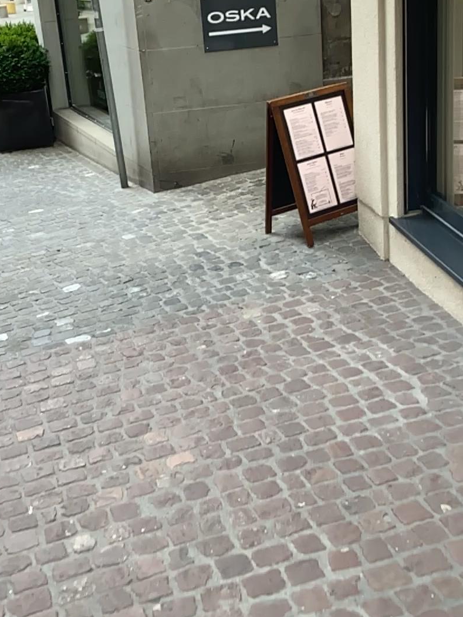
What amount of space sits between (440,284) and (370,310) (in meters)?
0.35

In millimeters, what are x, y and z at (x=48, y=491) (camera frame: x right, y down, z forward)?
(-593, 592, 3099)

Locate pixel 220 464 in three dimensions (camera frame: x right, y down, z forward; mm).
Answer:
(-34, 513, 3123)

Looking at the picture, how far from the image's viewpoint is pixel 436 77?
4.42 m

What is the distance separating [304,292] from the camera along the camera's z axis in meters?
4.65

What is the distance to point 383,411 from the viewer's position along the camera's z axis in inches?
131

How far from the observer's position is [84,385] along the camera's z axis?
389 cm

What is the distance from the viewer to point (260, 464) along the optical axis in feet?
10.1

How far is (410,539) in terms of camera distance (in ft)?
8.51

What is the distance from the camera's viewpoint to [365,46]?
14.8ft

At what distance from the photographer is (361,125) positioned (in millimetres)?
4711

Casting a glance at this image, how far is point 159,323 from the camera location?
14.6 ft

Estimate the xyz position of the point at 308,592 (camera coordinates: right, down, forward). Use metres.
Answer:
(0.20, 0.72, 2.44)
